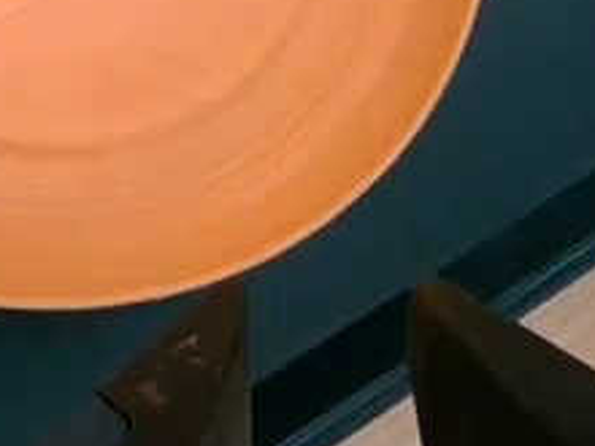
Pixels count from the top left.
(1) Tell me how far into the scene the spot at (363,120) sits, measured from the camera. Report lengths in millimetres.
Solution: 253
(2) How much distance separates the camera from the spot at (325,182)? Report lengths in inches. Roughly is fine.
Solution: 10
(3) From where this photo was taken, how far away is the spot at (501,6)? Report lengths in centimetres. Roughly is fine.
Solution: 29
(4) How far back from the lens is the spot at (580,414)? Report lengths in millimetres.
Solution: 70
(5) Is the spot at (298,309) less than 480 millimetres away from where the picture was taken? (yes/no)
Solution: Yes.
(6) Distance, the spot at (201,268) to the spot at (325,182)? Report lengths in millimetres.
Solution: 45
